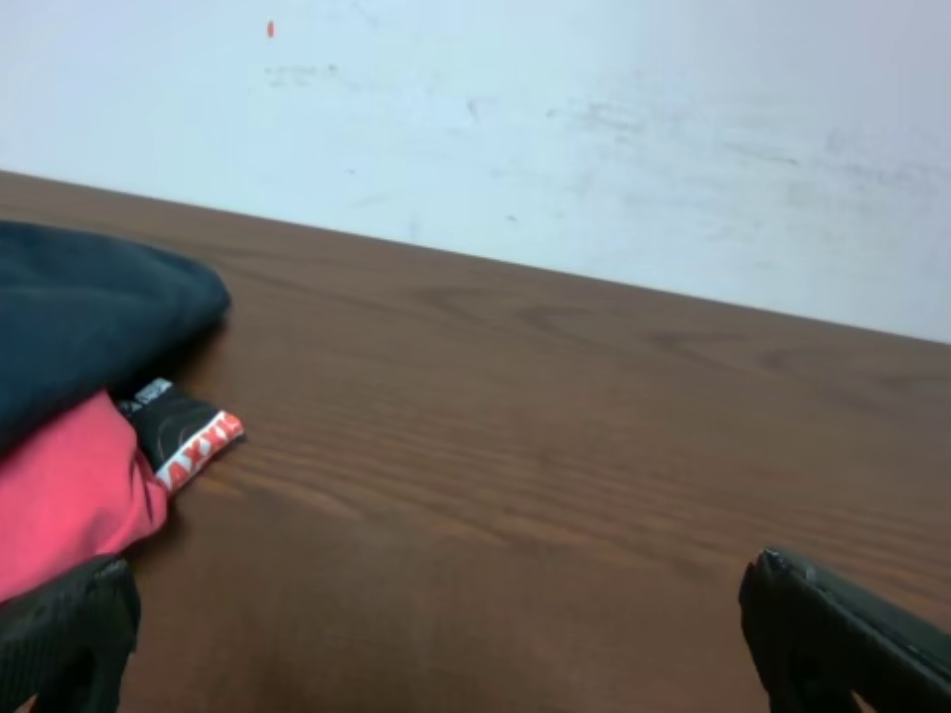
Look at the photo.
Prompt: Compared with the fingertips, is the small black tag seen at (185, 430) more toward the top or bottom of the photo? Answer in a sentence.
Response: The small black tag seen at (185, 430) is closer to the top edge than the fingertips.

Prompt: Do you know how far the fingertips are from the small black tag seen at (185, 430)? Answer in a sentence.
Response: The straight-line distance between the gripper tips and the small black tag seen at (185, 430) is 0.259 m.

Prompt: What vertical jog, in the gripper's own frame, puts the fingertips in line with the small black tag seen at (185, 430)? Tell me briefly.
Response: Go 0.101 m down.

